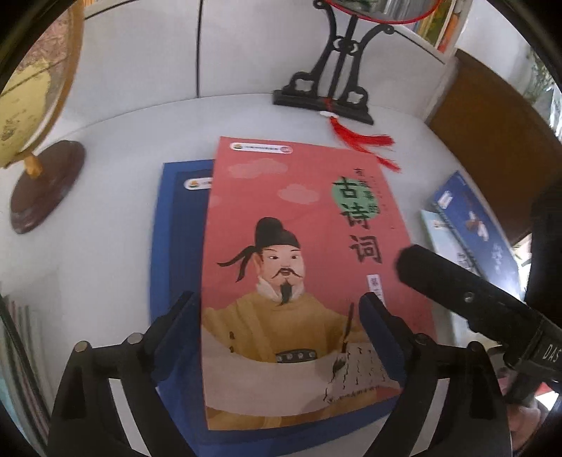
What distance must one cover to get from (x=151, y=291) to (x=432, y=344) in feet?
0.489

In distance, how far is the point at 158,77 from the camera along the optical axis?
19.9 cm

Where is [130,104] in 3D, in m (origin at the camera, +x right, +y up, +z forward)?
(-0.212, 0.185, 0.211)

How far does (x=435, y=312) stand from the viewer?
0.143 m

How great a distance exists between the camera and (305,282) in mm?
129

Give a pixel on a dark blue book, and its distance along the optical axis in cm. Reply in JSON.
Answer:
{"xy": [176, 246], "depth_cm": 13.0}

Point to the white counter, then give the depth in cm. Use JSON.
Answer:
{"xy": [116, 175], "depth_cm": 15.9}

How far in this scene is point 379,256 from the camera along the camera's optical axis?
0.150 meters

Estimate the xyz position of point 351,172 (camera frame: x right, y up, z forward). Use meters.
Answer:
(0.069, 0.059, 0.194)

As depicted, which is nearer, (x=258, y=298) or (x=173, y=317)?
(x=173, y=317)

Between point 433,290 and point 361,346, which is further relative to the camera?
point 361,346

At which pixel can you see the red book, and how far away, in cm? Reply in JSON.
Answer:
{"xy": [302, 267], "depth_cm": 13.4}

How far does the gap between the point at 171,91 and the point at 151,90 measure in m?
0.031

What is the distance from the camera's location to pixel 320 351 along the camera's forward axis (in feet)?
0.357

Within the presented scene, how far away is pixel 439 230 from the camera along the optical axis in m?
0.187

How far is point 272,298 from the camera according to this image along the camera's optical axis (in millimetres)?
120

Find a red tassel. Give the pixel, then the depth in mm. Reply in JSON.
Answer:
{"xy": [352, 136], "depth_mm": 242}

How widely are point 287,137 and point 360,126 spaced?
0.133 m

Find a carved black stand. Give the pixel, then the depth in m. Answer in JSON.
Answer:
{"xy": [329, 88], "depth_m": 0.251}

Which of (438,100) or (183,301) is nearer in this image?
(183,301)

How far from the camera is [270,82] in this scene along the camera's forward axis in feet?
0.871

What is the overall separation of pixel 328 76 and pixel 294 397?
0.349m
